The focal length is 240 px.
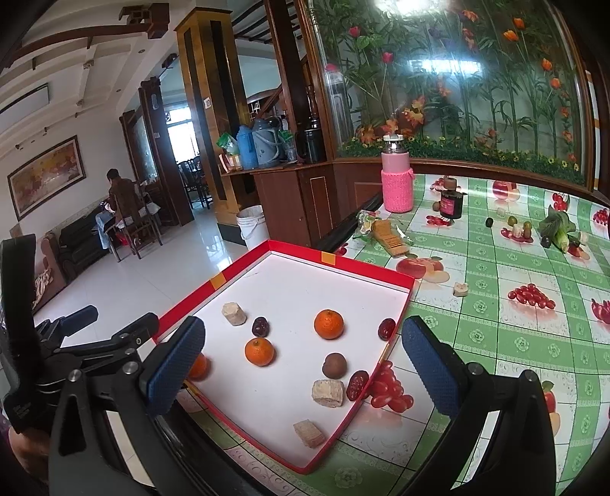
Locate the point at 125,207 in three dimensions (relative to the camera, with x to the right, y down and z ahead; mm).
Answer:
(-2221, -556, 2292)

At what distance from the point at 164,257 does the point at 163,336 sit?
258.2cm

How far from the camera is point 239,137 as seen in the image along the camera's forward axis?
160.5cm

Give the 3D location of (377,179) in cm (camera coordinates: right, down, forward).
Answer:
(46.1, -44.3, 134.5)

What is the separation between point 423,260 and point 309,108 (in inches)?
61.37

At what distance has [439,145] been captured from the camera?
1102 mm

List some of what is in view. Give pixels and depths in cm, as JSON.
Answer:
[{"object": "pink bottle", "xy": [397, 186], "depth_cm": 49.5}, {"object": "dark jar", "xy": [450, 203], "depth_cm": 44.6}, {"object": "snack packet", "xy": [385, 232], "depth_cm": 41.9}, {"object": "red-rimmed tray", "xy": [335, 259], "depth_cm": 34.7}, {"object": "brown round fruit", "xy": [335, 365], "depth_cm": 20.2}, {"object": "green fruit-print tablecloth", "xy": [496, 327], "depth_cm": 20.4}]

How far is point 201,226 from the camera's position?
121.79 inches

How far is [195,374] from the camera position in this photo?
209 millimetres

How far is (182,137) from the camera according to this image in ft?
12.980

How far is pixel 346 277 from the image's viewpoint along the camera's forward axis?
339 mm

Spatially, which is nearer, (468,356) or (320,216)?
(468,356)

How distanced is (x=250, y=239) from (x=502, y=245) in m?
1.893

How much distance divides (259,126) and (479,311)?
164.6 cm

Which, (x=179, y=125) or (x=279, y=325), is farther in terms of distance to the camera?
(x=179, y=125)

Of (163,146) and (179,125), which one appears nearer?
(163,146)

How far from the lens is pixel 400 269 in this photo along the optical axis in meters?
0.349

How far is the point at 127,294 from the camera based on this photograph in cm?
182.6
